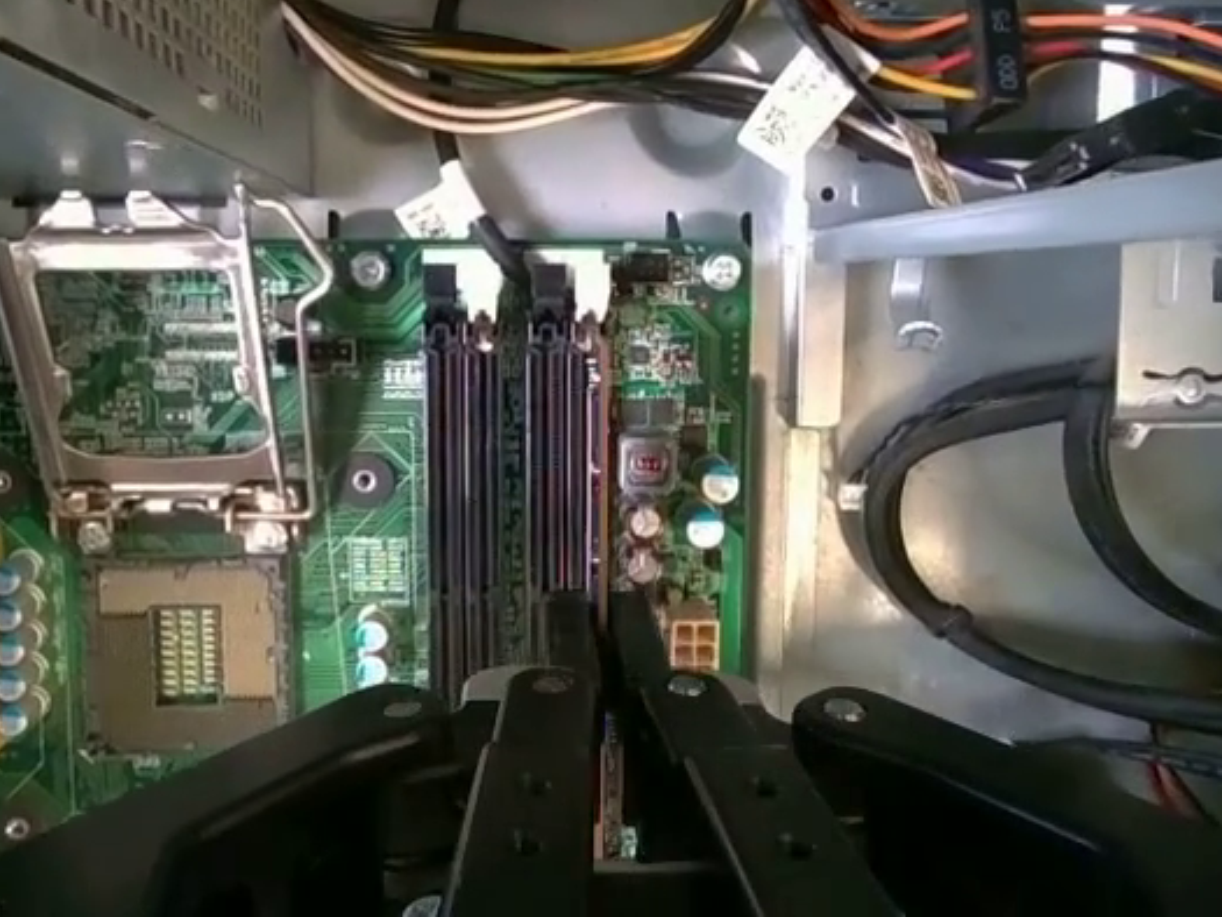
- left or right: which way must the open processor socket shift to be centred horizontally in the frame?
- right
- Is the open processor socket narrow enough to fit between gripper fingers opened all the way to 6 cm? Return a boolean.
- true
